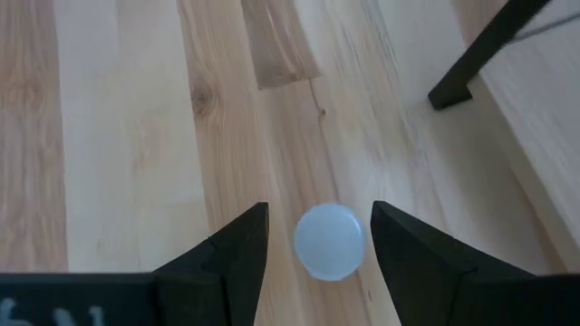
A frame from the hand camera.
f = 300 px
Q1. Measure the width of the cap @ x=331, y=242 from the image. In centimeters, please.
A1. About 2.6 cm.

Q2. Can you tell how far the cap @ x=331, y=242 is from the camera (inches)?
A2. About 4.1 in.

